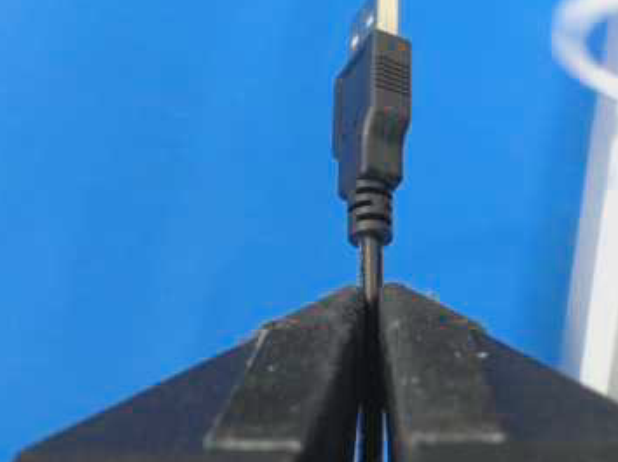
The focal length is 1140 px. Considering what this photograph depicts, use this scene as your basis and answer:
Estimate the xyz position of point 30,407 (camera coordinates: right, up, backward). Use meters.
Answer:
(-0.056, -0.036, -0.232)

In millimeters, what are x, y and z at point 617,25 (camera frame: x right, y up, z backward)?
(73, 49, -265)

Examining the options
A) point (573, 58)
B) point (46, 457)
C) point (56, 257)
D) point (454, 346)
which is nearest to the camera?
point (46, 457)

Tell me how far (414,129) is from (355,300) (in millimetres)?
116

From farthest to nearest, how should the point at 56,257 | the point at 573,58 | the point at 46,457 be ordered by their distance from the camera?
the point at 56,257, the point at 573,58, the point at 46,457

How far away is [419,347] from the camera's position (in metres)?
0.125

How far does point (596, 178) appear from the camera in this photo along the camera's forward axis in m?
0.250

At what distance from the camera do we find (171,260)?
0.805 ft

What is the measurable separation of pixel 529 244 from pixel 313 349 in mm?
132

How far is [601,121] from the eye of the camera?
0.254m

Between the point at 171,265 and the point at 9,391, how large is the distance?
4.2 centimetres

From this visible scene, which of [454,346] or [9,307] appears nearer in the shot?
[454,346]

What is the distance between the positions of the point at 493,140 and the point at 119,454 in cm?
17.6

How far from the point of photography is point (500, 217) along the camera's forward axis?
9.82 inches

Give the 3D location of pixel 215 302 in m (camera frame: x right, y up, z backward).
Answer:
(-0.020, -0.015, -0.241)

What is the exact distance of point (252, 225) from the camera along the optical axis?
0.248 meters

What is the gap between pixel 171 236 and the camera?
9.74 inches

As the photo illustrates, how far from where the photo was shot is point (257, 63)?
0.265 metres

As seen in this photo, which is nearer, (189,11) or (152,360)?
(152,360)

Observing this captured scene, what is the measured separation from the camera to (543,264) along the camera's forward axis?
9.65 inches

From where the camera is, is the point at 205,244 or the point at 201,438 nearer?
the point at 201,438

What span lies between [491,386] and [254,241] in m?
0.142
